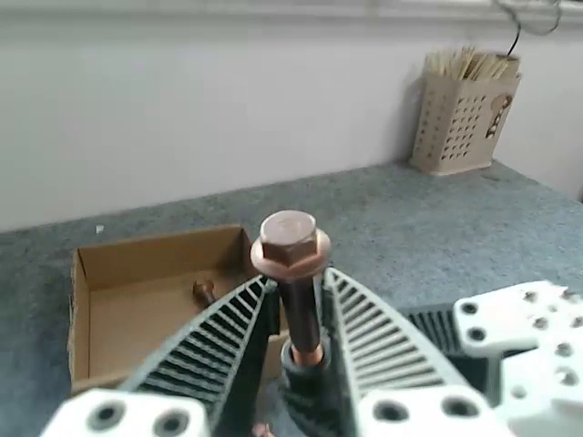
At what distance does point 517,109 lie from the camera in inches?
30.57

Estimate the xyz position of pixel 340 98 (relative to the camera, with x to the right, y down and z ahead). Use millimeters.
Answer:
(71, -173, 597)

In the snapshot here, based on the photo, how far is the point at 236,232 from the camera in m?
0.418

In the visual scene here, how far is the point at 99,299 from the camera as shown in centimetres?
38.3

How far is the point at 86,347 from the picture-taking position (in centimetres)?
32.5

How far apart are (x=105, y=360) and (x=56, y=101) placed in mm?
264

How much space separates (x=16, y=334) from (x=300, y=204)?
0.352m

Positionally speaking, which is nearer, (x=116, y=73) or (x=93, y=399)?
(x=93, y=399)

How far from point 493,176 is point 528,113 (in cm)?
19.8

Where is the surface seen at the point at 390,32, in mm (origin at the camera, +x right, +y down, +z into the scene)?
(140, -262, 584)

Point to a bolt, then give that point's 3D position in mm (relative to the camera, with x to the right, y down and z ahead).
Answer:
(299, 314), at (2, 28, 121)

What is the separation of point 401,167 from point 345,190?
0.476ft

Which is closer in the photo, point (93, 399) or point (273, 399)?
point (93, 399)

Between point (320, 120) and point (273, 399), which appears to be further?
point (320, 120)

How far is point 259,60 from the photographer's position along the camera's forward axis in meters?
0.506

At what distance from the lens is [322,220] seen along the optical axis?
541 millimetres

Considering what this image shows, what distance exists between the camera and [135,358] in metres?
0.333

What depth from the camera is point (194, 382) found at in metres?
0.085
